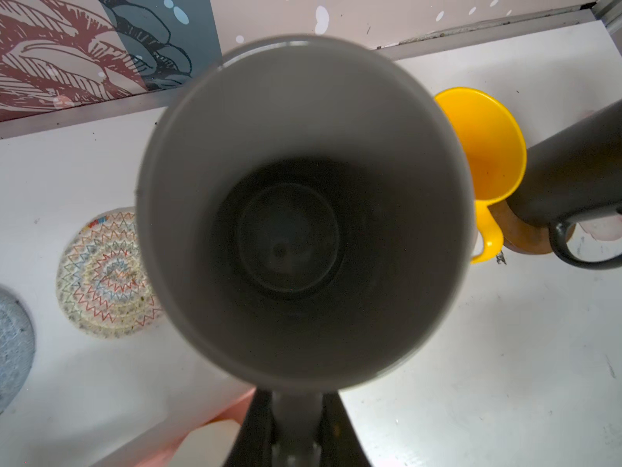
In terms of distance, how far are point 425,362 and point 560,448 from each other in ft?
0.472

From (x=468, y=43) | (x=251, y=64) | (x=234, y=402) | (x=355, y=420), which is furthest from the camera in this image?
(x=468, y=43)

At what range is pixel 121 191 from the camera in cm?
23.5

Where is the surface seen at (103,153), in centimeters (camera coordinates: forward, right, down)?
(23.8, -20.1, -7.2)

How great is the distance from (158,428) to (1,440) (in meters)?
0.115

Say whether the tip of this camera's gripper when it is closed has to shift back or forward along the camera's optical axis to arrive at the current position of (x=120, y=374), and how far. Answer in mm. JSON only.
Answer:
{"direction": "forward", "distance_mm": 115}

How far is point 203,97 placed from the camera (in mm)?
63

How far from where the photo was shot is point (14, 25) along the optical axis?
19.0cm

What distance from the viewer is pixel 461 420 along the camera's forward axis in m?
0.253

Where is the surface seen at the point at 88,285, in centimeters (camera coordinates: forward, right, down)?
(21.2, -19.0, 4.1)

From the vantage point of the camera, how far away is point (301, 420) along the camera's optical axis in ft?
0.226

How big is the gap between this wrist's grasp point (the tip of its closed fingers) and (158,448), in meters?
0.188

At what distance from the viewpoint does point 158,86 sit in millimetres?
279

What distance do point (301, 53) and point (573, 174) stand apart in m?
0.272

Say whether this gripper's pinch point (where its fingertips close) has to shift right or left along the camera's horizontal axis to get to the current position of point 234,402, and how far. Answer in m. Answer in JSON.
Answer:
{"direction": "left", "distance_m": 0.056}

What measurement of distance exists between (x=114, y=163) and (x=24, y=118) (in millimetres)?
117

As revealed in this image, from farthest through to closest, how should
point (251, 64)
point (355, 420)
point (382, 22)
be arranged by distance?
point (382, 22) → point (355, 420) → point (251, 64)

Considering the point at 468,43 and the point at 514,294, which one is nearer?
the point at 514,294

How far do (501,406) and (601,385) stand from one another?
0.112m

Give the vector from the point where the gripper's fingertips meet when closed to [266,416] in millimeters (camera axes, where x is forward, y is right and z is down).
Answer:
(-28, -4, -5)

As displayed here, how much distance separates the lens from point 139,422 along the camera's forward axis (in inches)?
8.13

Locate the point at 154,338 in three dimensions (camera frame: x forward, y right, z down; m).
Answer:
(0.219, -0.136, 0.084)

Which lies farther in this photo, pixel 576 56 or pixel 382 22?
pixel 576 56

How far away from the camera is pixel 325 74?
71 mm

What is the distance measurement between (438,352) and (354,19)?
34.0cm

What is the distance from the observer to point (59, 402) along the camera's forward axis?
199 mm

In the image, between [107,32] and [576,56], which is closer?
[107,32]
